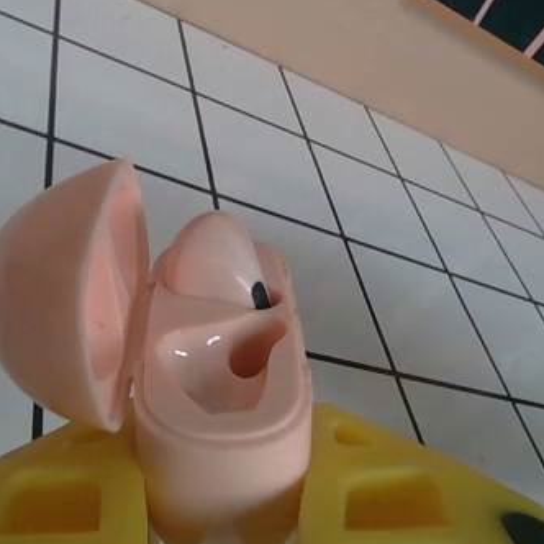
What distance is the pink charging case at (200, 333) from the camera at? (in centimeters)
8.2 cm
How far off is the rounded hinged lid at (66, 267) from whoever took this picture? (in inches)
2.7 in
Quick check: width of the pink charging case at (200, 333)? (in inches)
1.8 in
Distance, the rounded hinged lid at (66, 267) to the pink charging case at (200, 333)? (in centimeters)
2.1 cm
